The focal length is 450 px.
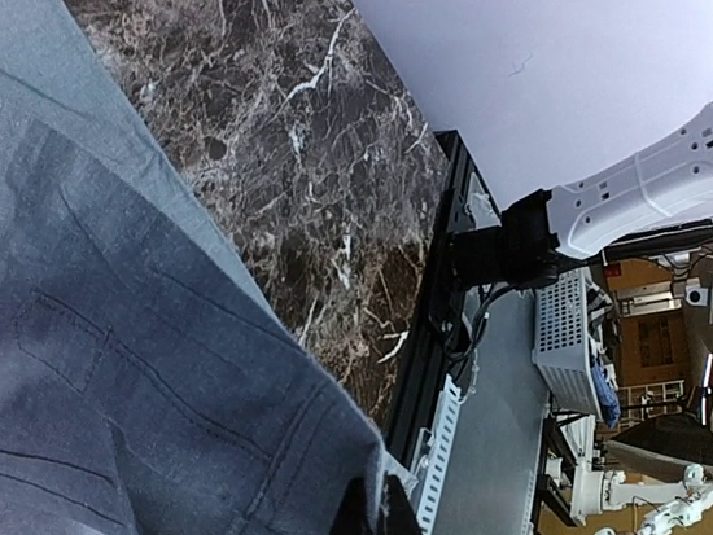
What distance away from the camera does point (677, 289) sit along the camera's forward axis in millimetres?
719

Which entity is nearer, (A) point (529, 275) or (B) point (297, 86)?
(B) point (297, 86)

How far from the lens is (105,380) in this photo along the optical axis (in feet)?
0.520

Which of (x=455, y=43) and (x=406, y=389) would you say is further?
(x=455, y=43)

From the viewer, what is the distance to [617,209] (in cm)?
32.0

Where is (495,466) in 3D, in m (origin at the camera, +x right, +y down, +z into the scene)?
(0.186, 0.269, 0.538)

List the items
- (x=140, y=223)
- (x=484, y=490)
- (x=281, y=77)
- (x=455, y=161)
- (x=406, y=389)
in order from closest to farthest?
(x=140, y=223)
(x=281, y=77)
(x=406, y=389)
(x=484, y=490)
(x=455, y=161)

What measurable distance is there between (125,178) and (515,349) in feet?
2.012

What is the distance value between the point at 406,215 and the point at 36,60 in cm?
35.3

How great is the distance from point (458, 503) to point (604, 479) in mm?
664

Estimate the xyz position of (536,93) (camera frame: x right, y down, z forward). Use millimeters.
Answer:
(238, -230, 527)

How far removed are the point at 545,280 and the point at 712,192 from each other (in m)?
0.194

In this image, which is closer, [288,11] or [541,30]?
[288,11]

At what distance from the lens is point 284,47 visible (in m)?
0.324

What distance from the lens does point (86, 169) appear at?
0.168 m

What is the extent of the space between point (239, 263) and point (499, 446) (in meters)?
0.477

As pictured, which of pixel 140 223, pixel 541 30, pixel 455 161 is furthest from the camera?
pixel 455 161

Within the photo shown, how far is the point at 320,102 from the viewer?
0.353m

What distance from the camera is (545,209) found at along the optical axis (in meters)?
0.397

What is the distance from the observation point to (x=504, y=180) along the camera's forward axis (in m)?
0.660

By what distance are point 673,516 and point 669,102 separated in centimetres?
73.8

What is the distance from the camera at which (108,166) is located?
0.183 m

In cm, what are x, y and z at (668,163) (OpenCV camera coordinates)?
(23.7, -7.8, 27.4)
